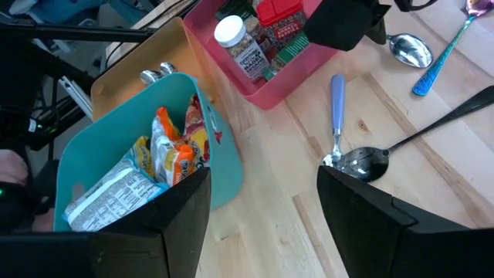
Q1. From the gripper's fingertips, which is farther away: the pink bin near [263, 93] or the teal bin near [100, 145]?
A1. The teal bin.

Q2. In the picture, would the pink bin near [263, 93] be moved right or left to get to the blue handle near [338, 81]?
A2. Right.

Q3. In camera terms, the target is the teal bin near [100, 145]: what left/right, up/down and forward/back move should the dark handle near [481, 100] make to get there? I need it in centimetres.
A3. 51.8 centimeters left / 5.5 centimeters down / 14.5 centimeters forward.

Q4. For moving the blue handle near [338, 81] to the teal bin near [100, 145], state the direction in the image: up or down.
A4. Down.

